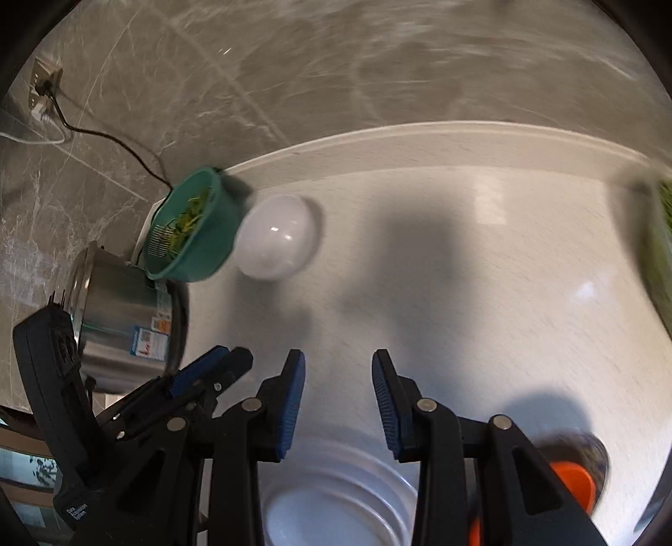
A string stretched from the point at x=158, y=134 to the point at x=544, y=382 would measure 62.5 centimeters.
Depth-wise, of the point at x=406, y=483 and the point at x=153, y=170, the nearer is the point at x=406, y=483.
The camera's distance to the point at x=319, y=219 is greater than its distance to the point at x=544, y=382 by 16.0 centimeters.
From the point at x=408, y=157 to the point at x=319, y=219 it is 14.4 centimeters.
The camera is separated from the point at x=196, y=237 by 32.9 centimeters.
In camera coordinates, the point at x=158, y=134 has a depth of 30.0 centimeters.
